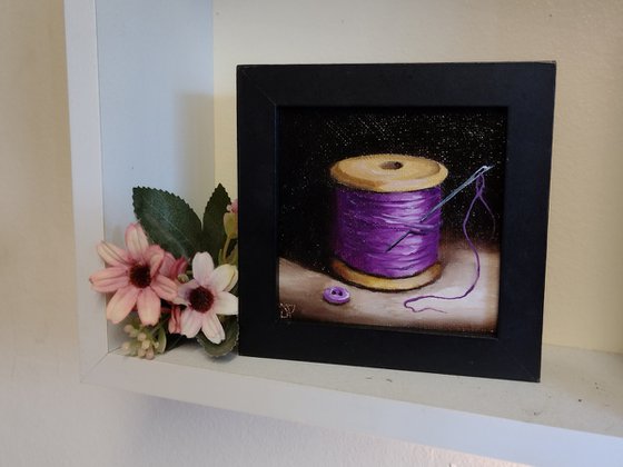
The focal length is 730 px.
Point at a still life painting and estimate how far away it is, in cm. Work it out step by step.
Pixel: (391, 216)
Edge pixels: (279, 176), (497, 254)
Size in pixels = √((497 − 279)² + (254 − 176)²) = 232 px
True size ≈ 10.4 cm
Depth = focal length × true size / size in pixels = 730 × 10.4 / 232 = 32.7 cm
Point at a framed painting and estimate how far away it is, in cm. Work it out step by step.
Pixel: (395, 214)
Edge pixels: (239, 136), (542, 287)
Size in pixels = √((542 − 239)² + (287 − 136)²) = 339 px
True size ≈ 15.1 cm
Depth = focal length × true size / size in pixels = 730 × 15.1 / 339 = 32.5 cm
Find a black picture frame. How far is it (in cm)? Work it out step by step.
Pixel: (515, 220)
Edge pixels: (237, 107), (542, 302)
Size in pixels = √((542 − 237)² + (302 − 107)²) = 362 px
True size ≈ 15.9 cm
Depth = focal length × true size / size in pixels = 730 × 15.9 / 362 = 32.1 cm
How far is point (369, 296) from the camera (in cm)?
33.3
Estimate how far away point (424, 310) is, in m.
0.329
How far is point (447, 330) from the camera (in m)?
0.326
